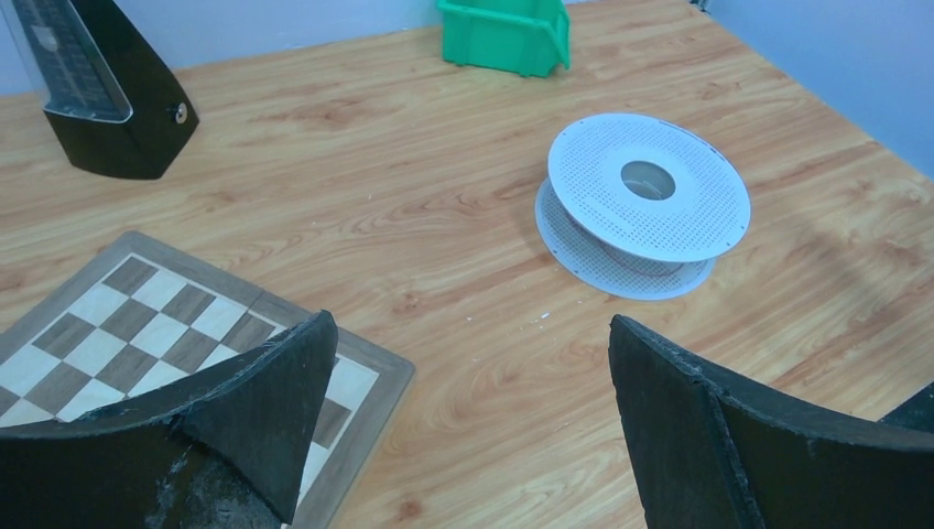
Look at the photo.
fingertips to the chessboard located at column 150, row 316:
13 in.
